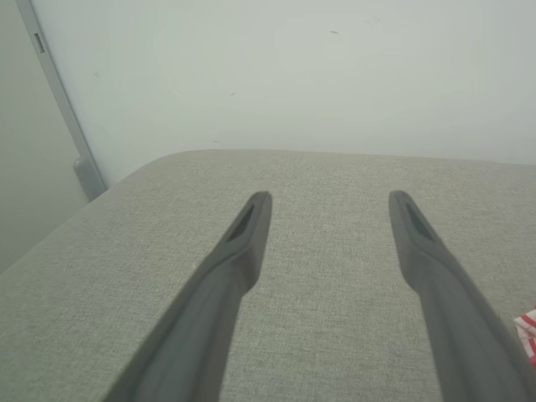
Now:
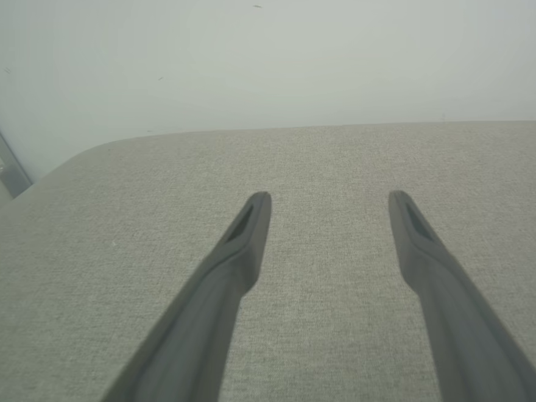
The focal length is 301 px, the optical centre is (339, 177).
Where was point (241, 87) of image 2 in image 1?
[308, 108]
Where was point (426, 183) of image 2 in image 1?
[513, 239]
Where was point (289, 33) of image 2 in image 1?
[362, 60]
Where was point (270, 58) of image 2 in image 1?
[341, 83]
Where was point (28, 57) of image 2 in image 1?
[116, 63]
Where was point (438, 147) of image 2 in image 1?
[520, 195]
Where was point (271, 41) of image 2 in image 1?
[344, 66]
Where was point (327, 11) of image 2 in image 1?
[404, 41]
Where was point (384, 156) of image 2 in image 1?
[462, 201]
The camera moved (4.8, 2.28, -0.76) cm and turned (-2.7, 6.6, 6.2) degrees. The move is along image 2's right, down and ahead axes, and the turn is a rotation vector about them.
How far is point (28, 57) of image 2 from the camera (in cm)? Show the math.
In image 1: (116, 63)
Lens distortion: too large to triangulate
Depth ≈ 56.2 cm
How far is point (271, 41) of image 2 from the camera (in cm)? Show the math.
In image 1: (344, 66)
Lens distortion: small
With the camera's turn undone = (344, 66) rotated by (2.7, -6.6, -6.2) degrees = (296, 51)
Shift in x = 296 − 271 = 25 px
Pixels from centre = 296 − 339 = -43 px
Depth = (focal length × move right − pixels from centre × move ahead) ÷ shift = (301 × 4.8 − (-43) × (-0.76)) ÷ 25 = (1444.8 − 32.68) ÷ 25 = 1412.12 ÷ 25 = 56.5 cm
